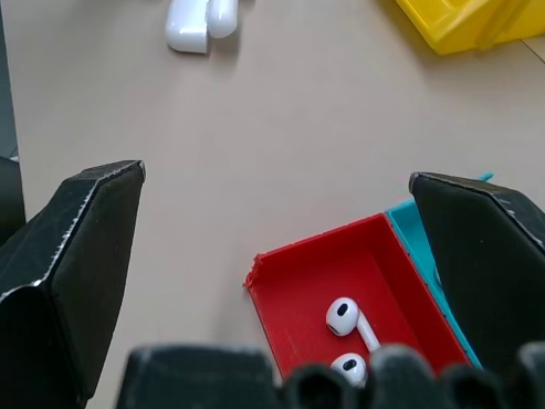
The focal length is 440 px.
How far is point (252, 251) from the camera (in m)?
0.234
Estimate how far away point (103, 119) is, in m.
0.276
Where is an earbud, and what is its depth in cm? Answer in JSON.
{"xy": [344, 317], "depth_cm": 20.5}
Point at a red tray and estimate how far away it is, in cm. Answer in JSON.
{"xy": [358, 261], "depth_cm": 23.2}
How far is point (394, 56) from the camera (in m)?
0.325
